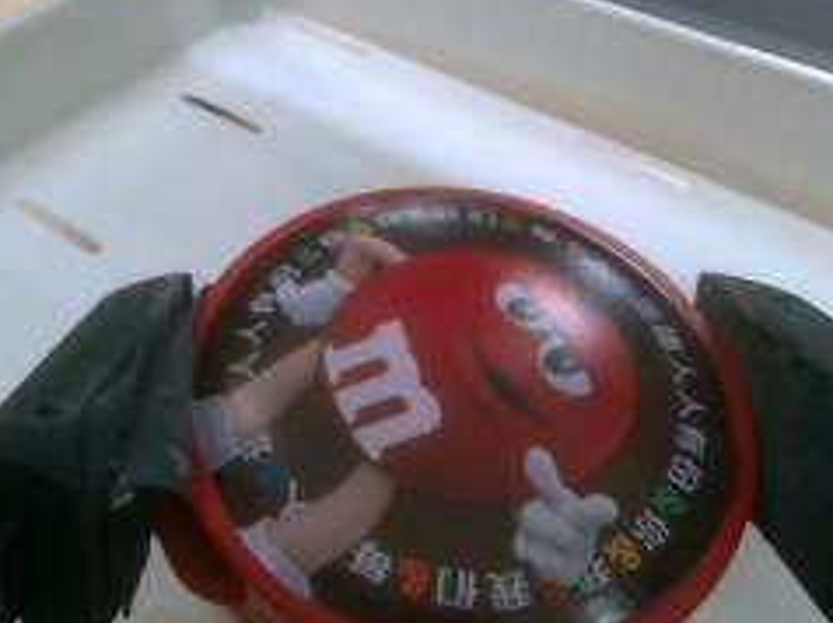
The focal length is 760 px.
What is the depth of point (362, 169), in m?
0.228
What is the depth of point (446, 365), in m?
0.082
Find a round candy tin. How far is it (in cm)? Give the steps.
Position in the image: (474, 470)
Opposite edges: (197, 437), (747, 437)
Size in the image = 747 - 197 = 550 px
Actual size ~ 5.8 cm
Depth = focal length * actual size / size in the image = 760 * 5.8 / 550 = 8.0 cm
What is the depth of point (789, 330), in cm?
8.1
